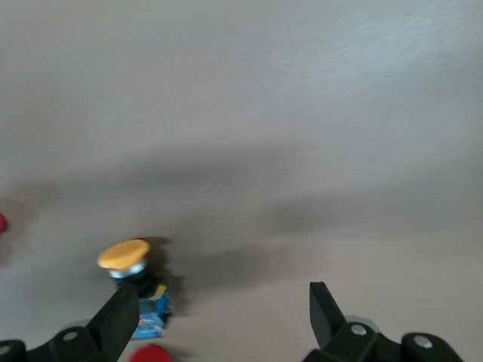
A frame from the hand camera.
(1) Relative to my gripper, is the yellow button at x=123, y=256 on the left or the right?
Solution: left
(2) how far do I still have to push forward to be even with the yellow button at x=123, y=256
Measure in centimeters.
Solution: 7 cm
